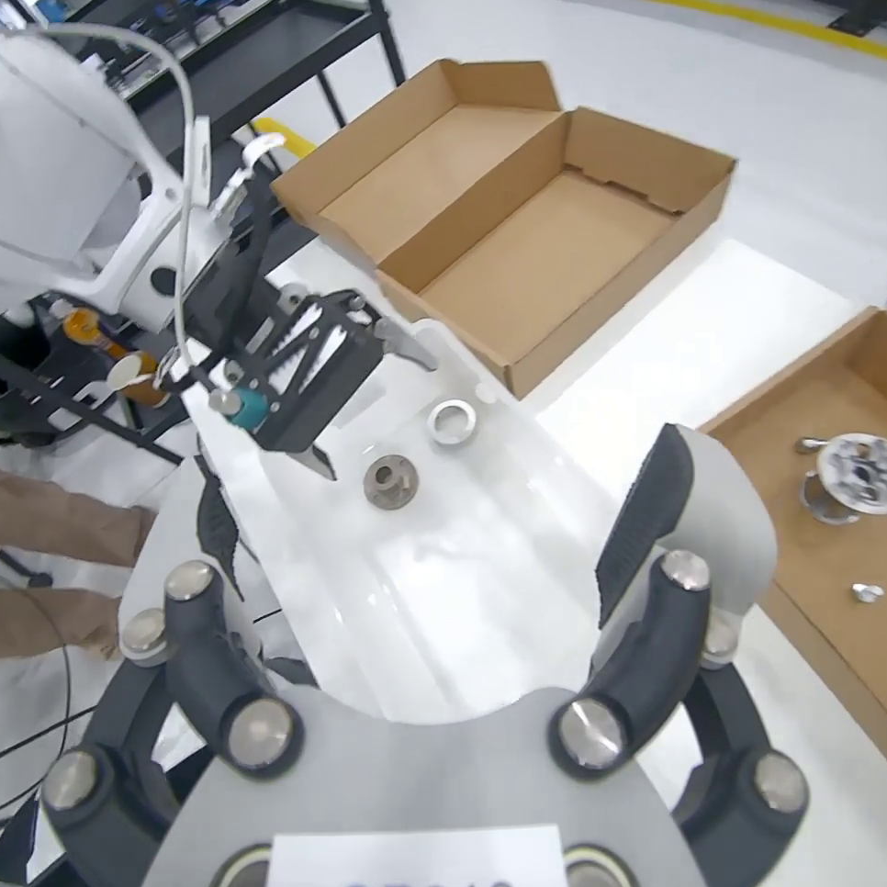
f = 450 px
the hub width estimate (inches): 2.1
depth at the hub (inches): 16.2
